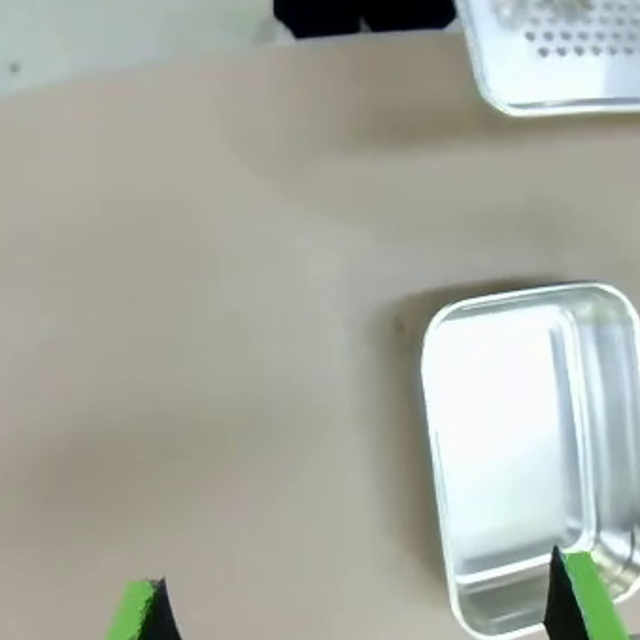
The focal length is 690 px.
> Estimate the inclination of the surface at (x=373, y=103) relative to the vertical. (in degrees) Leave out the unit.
90
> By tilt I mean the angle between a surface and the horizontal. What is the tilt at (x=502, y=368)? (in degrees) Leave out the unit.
1
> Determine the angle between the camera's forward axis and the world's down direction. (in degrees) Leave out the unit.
9
